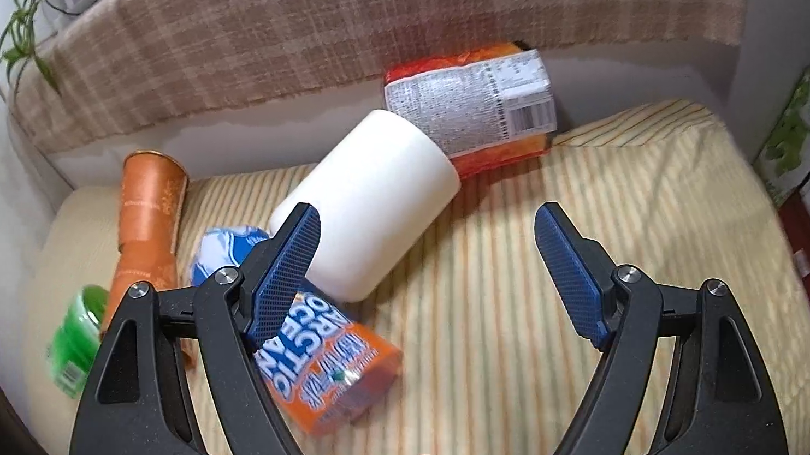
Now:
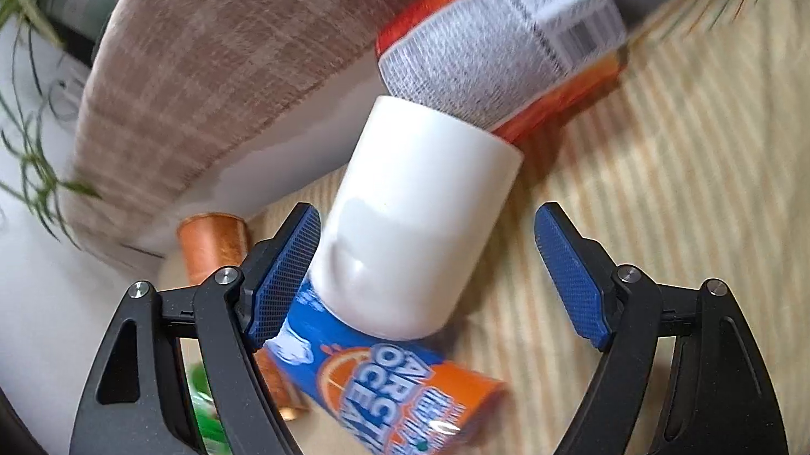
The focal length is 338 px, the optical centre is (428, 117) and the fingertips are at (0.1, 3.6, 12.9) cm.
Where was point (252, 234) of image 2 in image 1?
[190, 192]
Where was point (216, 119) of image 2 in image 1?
[221, 76]
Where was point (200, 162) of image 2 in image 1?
[177, 108]
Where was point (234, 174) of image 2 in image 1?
[196, 136]
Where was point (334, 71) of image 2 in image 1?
[335, 84]
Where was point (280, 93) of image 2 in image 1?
[285, 82]
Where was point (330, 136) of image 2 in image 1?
[300, 137]
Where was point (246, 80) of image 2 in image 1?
[267, 59]
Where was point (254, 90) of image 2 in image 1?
[268, 70]
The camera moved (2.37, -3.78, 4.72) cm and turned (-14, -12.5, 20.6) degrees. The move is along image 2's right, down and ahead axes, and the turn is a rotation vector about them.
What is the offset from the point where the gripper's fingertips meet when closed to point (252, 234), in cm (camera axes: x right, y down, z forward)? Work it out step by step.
In image 1: (190, 192)
Lens distortion: too large to triangulate
Depth by eye ≈ 26.6 cm
Right of the camera ≈ -16.2 cm
Down from the camera ≈ 10.8 cm
Offset = (right, down, depth) - fingertips = (-16.2, 10.8, 26.6) - (0.1, 3.6, 12.9) = (-16.3, 7.2, 13.7) cm
Would closing now pinch that exact spot? no
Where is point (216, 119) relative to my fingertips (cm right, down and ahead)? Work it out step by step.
In image 1: (221, 76)
Lens distortion: large, but it has little effect on this depth
Without the rotation = (221, 76) rotated by (14, 12.5, -20.6) degrees = (291, 58)
Shift in x = 291 - 216 = 75 px
Pixels from centre = 291 - 428 = -137 px
Depth = (focal length * move right - pixels from centre * move ahead) / shift = (338 * 2.37 - (-137) * 4.72) / 75 = (801.06 - (-646.64)) / 75 = 1447.7 / 75 = 19.3 cm
Right of the camera ≈ -14.2 cm
Down from the camera ≈ 0.1 cm
Offset = (right, down, depth) - fingertips = (-14.2, 0.1, 19.3) - (0.1, 3.6, 12.9) = (-14.3, -3.5, 6.4) cm
Would closing now pinch that exact spot? no
